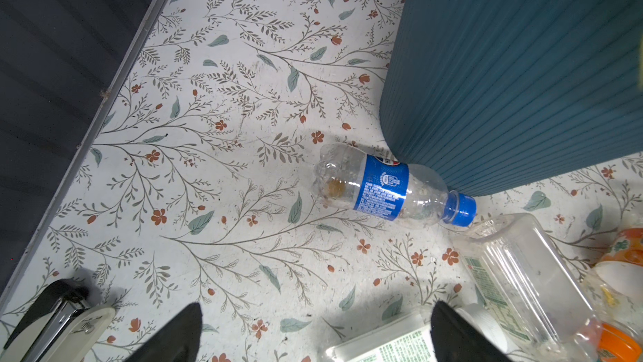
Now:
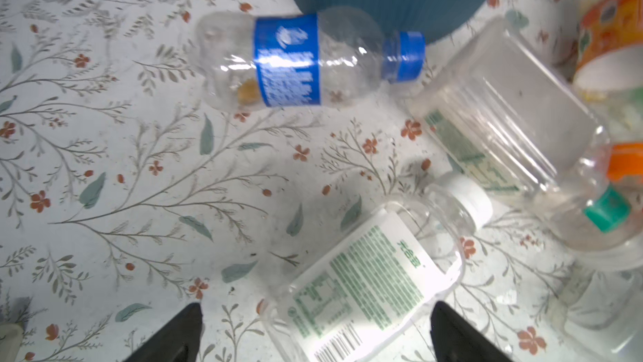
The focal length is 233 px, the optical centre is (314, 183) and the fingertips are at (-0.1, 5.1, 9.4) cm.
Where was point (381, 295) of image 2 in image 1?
out of view
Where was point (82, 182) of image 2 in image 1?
[194, 213]
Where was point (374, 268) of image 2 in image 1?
out of view
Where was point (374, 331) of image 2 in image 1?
out of view
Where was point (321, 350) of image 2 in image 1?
out of view
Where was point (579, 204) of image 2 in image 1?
out of view
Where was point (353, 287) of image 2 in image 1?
out of view
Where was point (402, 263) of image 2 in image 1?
out of view
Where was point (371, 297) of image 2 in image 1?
out of view
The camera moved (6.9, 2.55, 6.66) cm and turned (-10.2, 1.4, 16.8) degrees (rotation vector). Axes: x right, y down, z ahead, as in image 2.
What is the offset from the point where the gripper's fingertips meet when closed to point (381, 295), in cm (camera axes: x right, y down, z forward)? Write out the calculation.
Same point in image 1: out of view, so can't triangulate
Depth ≈ 14.2 cm
Right of the camera ≈ 4.1 cm
Down from the camera ≈ 6.3 cm
From the fingertips = (right, down, depth) − fingertips = (4.1, 6.3, 14.2) − (-0.1, 5.1, 9.4) = (4.2, 1.2, 4.8) cm
Between the fingers? no
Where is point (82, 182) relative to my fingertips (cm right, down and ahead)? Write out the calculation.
Same point in image 1: (194, 213)
Lens distortion: small
Without the rotation = (194, 213) rotated by (10.2, -1.4, -16.8) degrees = (197, 206)
Shift in x = 197 − 82 = 115 px
Pixels from centre = 197 − 314 = -117 px
Depth = (focal length × move right − pixels from centre × move ahead) / shift = (233 × 6.9 − (-117) × 6.66) / 115 = (1607.7 − (-779.22)) / 115 = 2386.92 / 115 = 20.8 cm
Right of the camera = (x − centre x) × depth / focal length = (82 − 314) × 20.8 / 233 = -20.7 cm
Down from the camera = (y − centre y) × depth / focal length = (182 − 183) × 20.8 / 233 = -0.1 cm
From the fingertips = (right, down, depth) − fingertips = (-20.7, -0.1, 20.8) − (-0.1, 5.1, 9.4) = (-20.6, -5.2, 11.4) cm
Between the fingers? no
